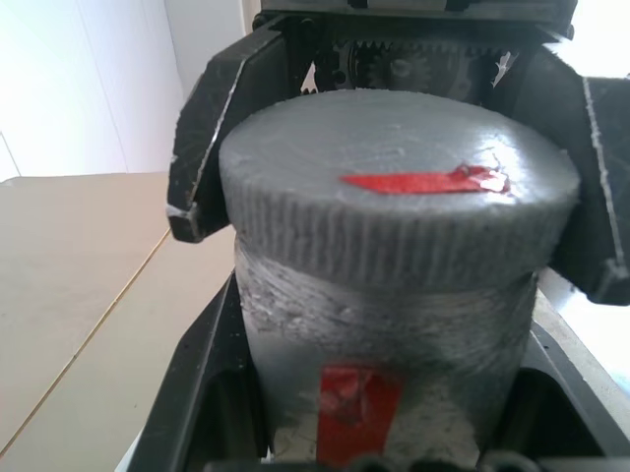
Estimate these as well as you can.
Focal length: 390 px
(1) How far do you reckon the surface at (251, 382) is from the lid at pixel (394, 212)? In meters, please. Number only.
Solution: 0.036
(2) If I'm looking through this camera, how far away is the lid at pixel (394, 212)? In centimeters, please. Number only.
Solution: 4.9
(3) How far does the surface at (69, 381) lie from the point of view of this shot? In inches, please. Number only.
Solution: 11.0
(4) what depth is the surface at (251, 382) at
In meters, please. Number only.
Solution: 0.062
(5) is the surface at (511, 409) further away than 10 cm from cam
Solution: No
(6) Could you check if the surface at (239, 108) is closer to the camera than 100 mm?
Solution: Yes
